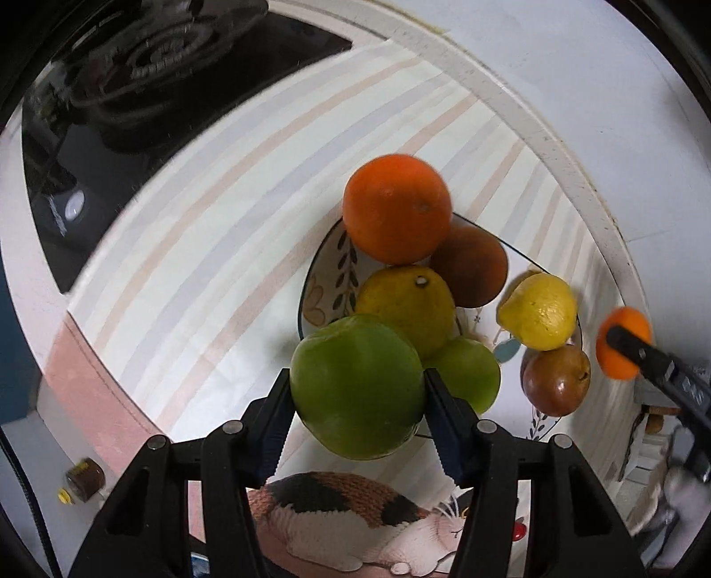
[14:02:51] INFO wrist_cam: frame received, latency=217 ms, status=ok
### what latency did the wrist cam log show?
the log shows a latency of 217 ms.

### Roughly how far is the green apple located at (357, 386) from the bowl located at (330, 266) in the actual scene? Roughly is fine.
10 centimetres

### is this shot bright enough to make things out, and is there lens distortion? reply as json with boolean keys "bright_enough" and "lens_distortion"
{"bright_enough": true, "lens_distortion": true}

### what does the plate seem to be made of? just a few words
glazed ceramic, by the look of it

### Need the farther of the surface at (460, 179) and the striped cloth located at (199, 266) from the camera.
The surface at (460, 179)

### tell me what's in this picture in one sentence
a black gripper holds a round green fruit over a patterned plate of mixed fruit on a striped covering, with a second gripper holding an orange fruit at the right and a black stove at the upper left.

### 8 centimetres — is the brownish-red fruit located at (473, 266) closer than that to the camera?
No

### Which one is farther, camera-wise: the yellow citrus located at (407, 307) or the red-brown apple located at (555, 383)?
The red-brown apple

